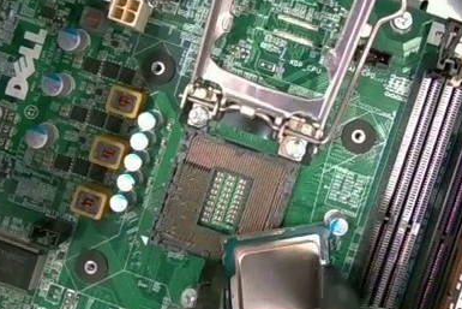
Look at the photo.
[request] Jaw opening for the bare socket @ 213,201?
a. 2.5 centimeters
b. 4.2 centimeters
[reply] b.
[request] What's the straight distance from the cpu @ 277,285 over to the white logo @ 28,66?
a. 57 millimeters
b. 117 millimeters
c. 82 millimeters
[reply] b.
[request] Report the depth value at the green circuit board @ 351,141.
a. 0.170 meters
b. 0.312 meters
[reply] a.
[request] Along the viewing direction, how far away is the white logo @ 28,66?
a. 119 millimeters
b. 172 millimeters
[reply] b.
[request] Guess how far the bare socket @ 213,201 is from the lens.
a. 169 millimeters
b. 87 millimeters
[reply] a.
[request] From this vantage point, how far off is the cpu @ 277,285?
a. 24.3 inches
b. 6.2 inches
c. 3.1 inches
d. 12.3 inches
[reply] b.
